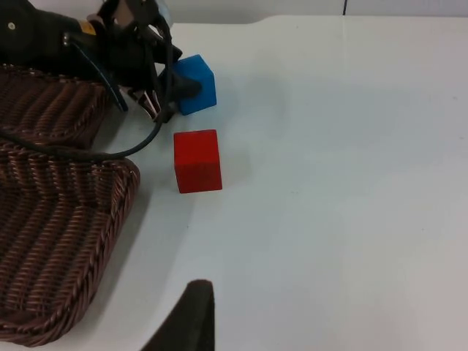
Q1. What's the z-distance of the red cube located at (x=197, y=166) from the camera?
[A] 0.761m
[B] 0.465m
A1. B

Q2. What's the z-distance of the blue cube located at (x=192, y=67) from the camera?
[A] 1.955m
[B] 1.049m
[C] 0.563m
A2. C

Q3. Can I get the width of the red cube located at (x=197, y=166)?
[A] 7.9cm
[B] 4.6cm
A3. B

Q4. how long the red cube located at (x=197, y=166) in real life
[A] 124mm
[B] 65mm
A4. B

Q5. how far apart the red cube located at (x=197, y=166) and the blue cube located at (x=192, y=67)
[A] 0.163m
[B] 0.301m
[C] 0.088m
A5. A

